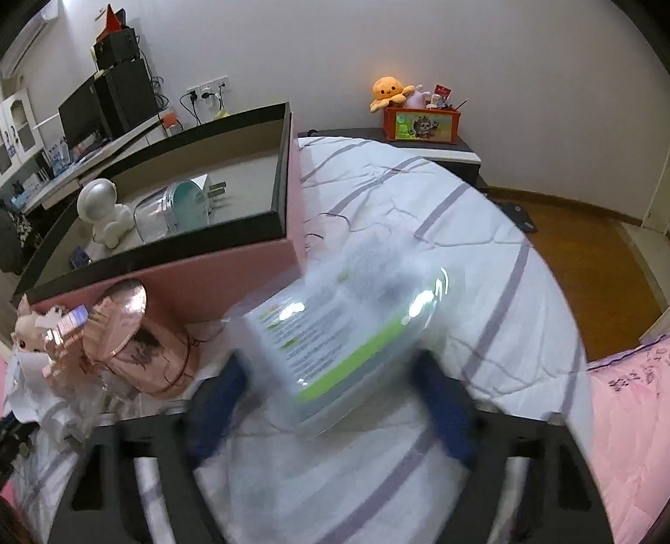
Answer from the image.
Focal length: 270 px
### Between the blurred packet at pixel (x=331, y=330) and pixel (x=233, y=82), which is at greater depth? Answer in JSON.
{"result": "pixel (x=233, y=82)"}

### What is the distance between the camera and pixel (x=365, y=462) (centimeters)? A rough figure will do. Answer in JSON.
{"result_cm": 8}

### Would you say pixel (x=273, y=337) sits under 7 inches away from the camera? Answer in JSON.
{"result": true}

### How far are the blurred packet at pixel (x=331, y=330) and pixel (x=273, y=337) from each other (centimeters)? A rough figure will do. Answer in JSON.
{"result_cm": 2}

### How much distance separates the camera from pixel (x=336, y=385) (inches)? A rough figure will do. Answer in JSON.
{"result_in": 3}

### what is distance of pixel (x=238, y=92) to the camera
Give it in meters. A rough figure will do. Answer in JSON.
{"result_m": 1.05}

